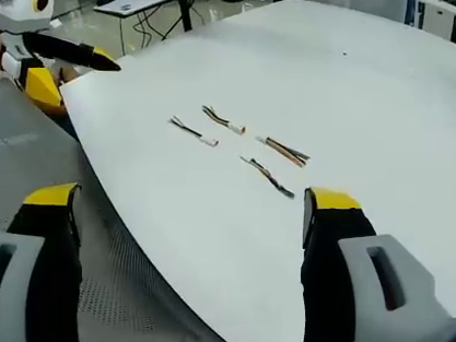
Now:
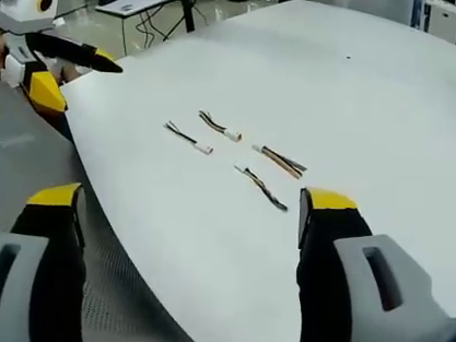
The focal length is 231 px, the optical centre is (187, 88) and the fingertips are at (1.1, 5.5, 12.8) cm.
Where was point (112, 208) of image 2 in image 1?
[120, 203]
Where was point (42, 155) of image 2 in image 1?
[46, 153]
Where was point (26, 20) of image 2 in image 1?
[23, 19]
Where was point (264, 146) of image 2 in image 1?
[268, 137]
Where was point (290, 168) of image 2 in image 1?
[294, 157]
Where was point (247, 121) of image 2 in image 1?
[250, 115]
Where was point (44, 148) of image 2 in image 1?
[48, 146]
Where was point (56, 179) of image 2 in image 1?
[56, 178]
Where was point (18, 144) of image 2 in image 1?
[22, 143]
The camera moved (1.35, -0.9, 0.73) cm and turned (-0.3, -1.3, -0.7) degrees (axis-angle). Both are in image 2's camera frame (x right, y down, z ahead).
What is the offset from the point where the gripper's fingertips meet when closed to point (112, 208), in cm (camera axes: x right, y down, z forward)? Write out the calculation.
Same point in image 1: (120, 203)
Lens distortion: too large to triangulate
Depth by eye ≈ 24.5 cm
Right of the camera ≈ -9.2 cm
Down from the camera ≈ 14.7 cm
From the fingertips = (right, down, depth) − fingertips = (-9.2, 14.7, 24.5) − (1.1, 5.5, 12.8) = (-10.3, 9.2, 11.7) cm
Between the fingers? no
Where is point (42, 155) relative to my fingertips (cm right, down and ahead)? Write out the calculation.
Same point in image 1: (46, 153)
Lens distortion: too large to triangulate
Depth by eye ≈ 25.0 cm
Right of the camera ≈ -19.0 cm
Down from the camera ≈ 8.8 cm
From the fingertips = (right, down, depth) − fingertips = (-19.0, 8.8, 25.0) − (1.1, 5.5, 12.8) = (-20.1, 3.3, 12.2) cm
Between the fingers? no
